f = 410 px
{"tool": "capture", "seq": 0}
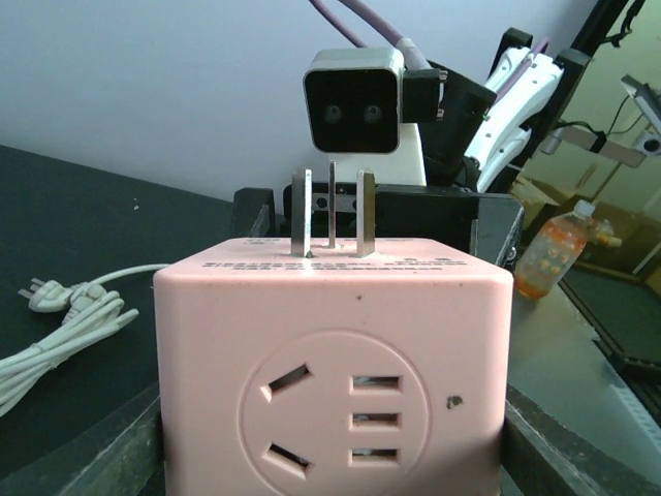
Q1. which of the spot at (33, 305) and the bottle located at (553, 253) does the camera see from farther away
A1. the bottle located at (553, 253)

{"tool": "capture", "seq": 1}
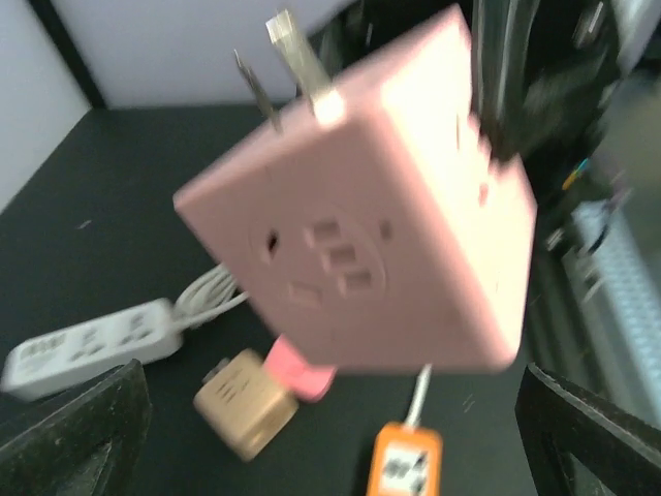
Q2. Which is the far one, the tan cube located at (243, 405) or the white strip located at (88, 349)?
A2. the white strip

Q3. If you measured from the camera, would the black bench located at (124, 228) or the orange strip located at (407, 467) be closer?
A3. the orange strip

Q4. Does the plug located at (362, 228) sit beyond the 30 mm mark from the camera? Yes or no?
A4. yes

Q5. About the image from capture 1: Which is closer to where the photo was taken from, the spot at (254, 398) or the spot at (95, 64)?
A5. the spot at (254, 398)

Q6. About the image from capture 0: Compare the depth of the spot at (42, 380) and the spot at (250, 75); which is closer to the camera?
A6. the spot at (42, 380)

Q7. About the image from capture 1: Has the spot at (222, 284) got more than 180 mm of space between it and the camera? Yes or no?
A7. yes

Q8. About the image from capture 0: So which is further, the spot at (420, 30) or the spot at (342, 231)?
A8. the spot at (420, 30)

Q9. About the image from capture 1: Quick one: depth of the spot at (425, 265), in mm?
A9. about 71 mm

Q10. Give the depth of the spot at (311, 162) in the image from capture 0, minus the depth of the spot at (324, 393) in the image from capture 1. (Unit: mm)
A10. 374 mm

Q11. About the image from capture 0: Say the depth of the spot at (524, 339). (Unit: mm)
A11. about 685 mm

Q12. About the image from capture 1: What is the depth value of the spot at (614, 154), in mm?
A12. about 564 mm

